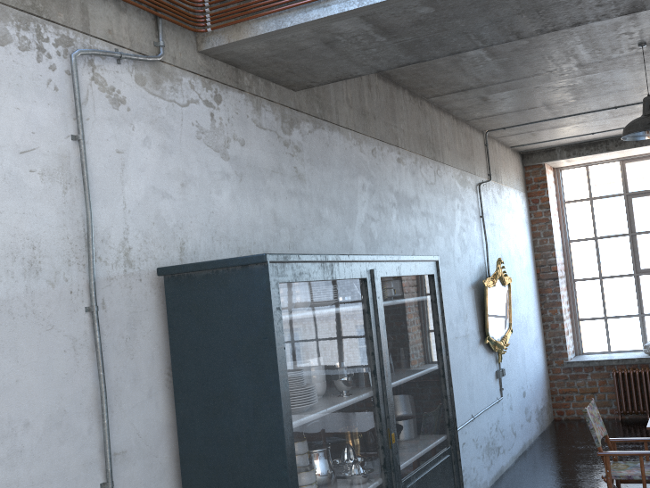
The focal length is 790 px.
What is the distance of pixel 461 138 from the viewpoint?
8664 mm

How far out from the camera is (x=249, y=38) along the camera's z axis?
4002 mm

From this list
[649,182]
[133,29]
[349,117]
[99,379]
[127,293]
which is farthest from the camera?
[649,182]

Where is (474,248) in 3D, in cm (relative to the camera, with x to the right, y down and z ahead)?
(163, 5, 862)

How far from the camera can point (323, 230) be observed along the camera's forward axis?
5.23 meters

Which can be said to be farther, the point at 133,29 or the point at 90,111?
the point at 133,29

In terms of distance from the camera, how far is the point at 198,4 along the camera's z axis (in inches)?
160

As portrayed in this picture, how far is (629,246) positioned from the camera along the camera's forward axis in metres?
11.7

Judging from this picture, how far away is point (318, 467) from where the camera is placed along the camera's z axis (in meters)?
3.57

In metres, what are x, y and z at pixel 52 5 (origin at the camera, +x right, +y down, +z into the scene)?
(-1.10, -0.96, 3.20)

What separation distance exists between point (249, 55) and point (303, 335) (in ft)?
5.31

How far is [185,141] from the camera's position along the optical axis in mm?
3930

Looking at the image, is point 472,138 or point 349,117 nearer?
point 349,117

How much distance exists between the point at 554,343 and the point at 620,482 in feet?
16.1

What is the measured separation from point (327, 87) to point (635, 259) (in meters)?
7.75

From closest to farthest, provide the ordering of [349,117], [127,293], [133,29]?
1. [127,293]
2. [133,29]
3. [349,117]

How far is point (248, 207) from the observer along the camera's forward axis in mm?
4397

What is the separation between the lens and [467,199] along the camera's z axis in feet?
28.2

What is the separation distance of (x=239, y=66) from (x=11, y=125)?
1756 mm

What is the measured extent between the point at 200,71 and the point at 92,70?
84 cm

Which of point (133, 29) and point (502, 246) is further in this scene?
point (502, 246)

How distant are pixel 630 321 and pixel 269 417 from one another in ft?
31.8

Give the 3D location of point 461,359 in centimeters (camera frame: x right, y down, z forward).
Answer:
(133, 112, 768)
